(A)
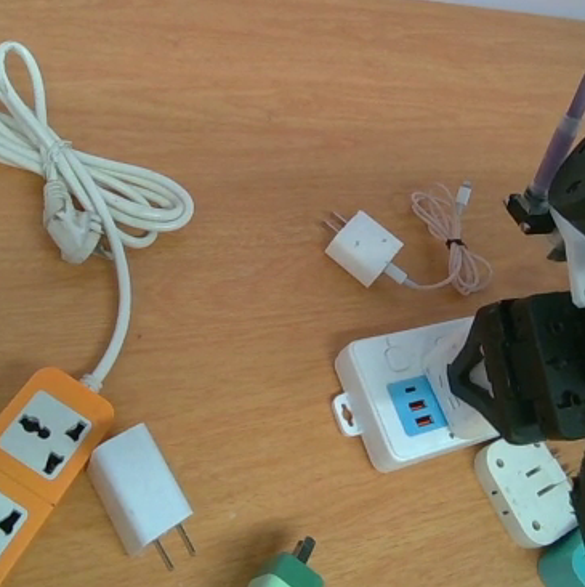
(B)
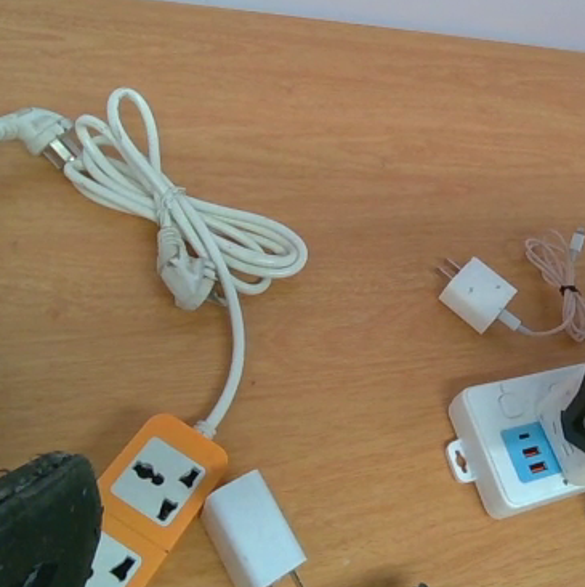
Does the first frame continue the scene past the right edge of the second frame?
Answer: Yes
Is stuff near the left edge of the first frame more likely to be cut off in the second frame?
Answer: No
